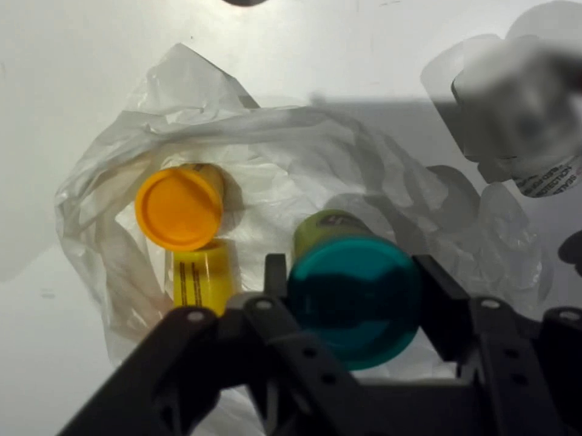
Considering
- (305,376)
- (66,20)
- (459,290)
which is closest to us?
(305,376)

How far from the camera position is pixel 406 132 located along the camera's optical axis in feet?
0.955

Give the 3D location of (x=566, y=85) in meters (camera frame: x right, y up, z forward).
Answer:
(0.167, 0.081, 0.280)

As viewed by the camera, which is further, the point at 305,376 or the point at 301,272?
the point at 301,272

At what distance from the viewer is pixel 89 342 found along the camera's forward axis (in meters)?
0.354

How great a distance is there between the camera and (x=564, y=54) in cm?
27.4

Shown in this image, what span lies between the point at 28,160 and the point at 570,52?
0.354 meters

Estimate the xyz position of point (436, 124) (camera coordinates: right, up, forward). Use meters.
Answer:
(0.092, 0.060, 0.289)

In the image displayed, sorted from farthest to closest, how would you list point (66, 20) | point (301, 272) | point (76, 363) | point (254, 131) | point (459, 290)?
point (76, 363) > point (66, 20) > point (254, 131) > point (301, 272) > point (459, 290)

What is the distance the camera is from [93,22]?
27.2cm

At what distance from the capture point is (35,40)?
0.276 m

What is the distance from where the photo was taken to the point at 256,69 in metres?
0.280

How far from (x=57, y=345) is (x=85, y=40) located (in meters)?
0.240

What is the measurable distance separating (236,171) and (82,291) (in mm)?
159

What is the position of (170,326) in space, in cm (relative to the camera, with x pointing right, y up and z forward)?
(-3.0, -2.8, 11.1)

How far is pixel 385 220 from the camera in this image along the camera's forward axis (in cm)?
29.0

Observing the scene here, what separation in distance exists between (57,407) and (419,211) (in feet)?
1.139

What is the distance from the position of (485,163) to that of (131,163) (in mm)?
223

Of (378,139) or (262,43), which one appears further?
(262,43)

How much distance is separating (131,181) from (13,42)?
0.123 metres

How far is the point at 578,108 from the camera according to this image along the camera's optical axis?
28.4 cm

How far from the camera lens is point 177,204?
25.8 centimetres
